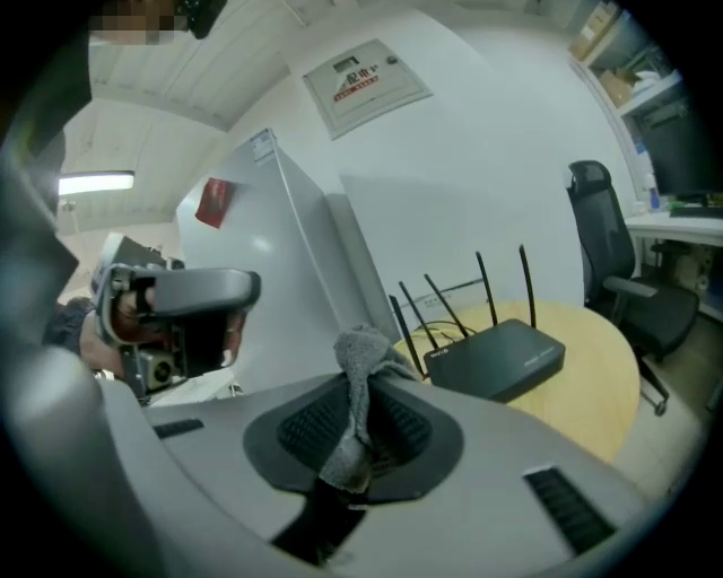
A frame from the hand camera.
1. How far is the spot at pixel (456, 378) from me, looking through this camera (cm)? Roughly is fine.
Around 27 cm.
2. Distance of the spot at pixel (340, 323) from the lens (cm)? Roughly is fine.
Around 45 cm.
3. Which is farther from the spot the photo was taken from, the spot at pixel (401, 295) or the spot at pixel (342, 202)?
The spot at pixel (342, 202).
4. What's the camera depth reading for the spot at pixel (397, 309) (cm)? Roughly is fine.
Around 33 cm.
